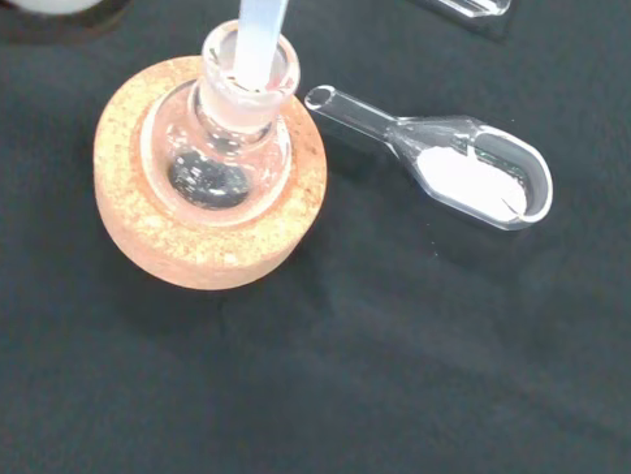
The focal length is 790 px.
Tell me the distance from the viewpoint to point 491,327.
~31.4 centimeters
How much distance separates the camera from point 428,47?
~35.1 centimeters
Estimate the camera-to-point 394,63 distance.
~34.4 centimeters
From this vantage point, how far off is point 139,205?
~26.3 centimeters
